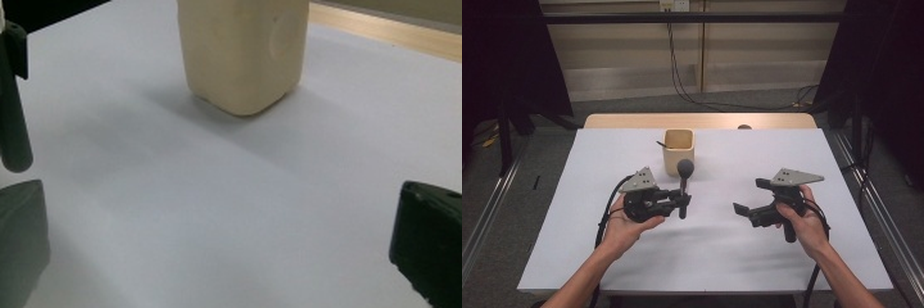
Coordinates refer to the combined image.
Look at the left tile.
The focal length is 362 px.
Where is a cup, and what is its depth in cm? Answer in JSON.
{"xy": [244, 37], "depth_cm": 24.5}
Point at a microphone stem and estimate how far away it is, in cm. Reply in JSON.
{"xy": [9, 127], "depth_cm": 17.9}
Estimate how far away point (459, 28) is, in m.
1.170
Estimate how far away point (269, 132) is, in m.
0.283
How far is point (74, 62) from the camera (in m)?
0.413
